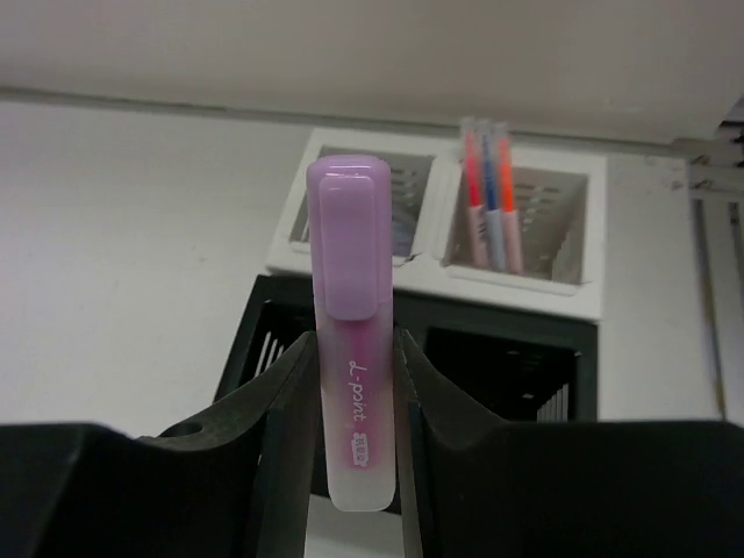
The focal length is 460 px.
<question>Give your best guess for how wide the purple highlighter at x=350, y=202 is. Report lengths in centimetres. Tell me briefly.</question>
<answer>2.3 cm</answer>
